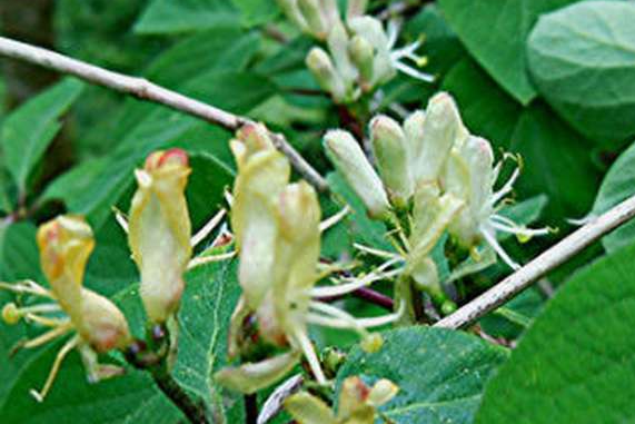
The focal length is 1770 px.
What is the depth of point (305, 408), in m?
0.118
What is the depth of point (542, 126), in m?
0.201
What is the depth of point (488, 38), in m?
0.192
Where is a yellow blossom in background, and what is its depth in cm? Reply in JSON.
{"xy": [161, 233], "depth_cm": 12.2}
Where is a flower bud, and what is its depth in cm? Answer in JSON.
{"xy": [256, 208], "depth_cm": 11.7}
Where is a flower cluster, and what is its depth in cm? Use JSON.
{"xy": [280, 272], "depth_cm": 11.7}
